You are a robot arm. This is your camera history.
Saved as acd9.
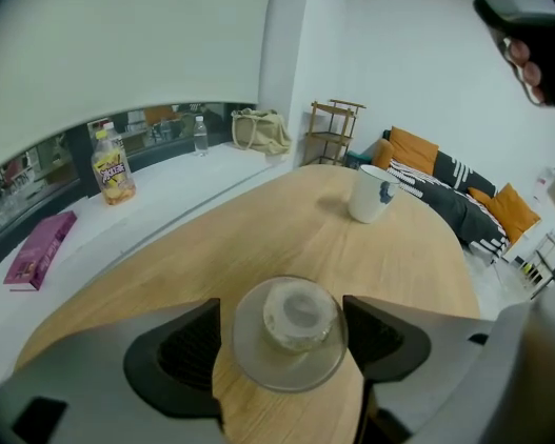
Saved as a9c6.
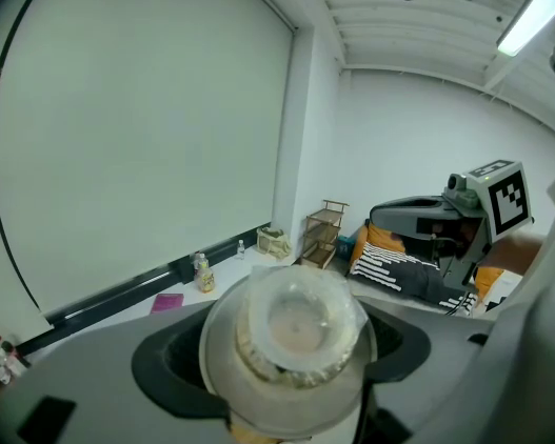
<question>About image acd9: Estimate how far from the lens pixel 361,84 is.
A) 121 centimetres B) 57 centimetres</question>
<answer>A)</answer>
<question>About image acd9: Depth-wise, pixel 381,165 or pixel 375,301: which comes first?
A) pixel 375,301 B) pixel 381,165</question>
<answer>A)</answer>
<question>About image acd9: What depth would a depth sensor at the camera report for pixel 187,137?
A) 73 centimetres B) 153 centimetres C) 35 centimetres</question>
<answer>A)</answer>
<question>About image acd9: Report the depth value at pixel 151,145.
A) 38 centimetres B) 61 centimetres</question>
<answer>B)</answer>
